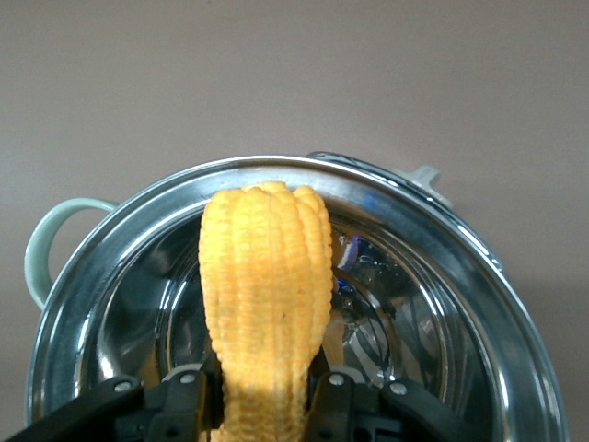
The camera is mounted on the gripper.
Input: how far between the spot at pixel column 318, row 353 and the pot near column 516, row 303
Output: about 7.6 cm
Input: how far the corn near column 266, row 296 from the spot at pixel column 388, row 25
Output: about 25.6 cm
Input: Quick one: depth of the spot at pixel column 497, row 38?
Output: about 26.4 cm
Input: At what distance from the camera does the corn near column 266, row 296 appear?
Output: about 11.3 cm
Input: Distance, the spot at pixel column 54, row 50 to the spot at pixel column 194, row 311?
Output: about 29.1 cm
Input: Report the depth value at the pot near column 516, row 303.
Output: about 13.1 cm
